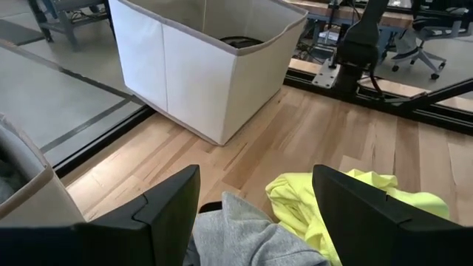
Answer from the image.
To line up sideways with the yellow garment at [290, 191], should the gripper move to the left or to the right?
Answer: right
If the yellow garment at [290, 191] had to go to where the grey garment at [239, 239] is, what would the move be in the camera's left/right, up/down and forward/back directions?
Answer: left 0.071 meters, down 0.028 meters, back 0.091 meters
